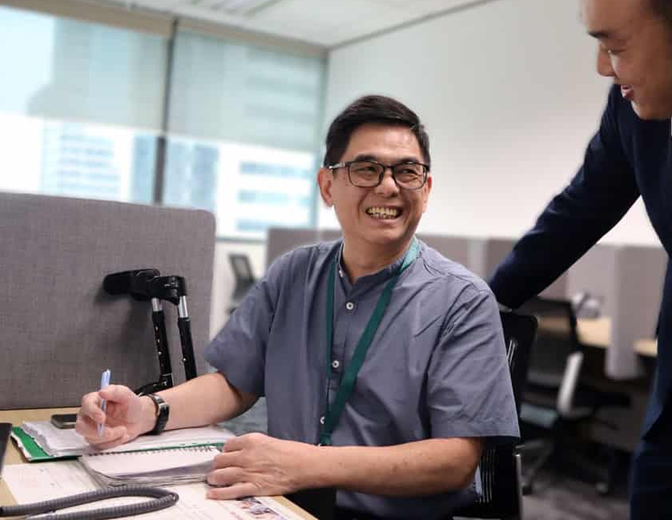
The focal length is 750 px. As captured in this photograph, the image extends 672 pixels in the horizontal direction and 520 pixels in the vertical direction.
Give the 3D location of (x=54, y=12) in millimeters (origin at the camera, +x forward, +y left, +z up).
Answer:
(6227, 2268, 1997)

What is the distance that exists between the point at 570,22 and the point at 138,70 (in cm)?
371

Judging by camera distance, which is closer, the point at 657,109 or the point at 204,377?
the point at 657,109

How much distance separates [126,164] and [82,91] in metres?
0.71

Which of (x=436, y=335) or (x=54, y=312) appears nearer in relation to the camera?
(x=436, y=335)

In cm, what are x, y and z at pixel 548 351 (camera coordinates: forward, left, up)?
(339, -97, -42)

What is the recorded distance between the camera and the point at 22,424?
1.32m

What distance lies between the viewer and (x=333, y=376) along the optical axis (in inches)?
50.8

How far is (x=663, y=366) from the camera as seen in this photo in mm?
1139

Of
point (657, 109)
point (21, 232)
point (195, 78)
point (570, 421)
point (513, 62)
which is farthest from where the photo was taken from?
point (195, 78)

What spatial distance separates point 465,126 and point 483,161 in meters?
0.35

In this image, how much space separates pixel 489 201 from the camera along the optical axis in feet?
18.3

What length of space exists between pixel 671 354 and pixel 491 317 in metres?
0.29

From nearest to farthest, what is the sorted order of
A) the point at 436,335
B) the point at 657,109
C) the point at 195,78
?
1. the point at 657,109
2. the point at 436,335
3. the point at 195,78

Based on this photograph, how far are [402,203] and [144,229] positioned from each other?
57 cm

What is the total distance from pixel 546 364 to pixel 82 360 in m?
2.38

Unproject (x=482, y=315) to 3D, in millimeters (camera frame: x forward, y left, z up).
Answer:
(1256, -247, -93)

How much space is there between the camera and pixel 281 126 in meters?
7.24

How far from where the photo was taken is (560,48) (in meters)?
4.93

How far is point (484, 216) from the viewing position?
18.5 ft

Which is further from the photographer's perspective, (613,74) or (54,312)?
(54,312)

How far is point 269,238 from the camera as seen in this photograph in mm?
4876

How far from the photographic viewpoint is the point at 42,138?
634 centimetres
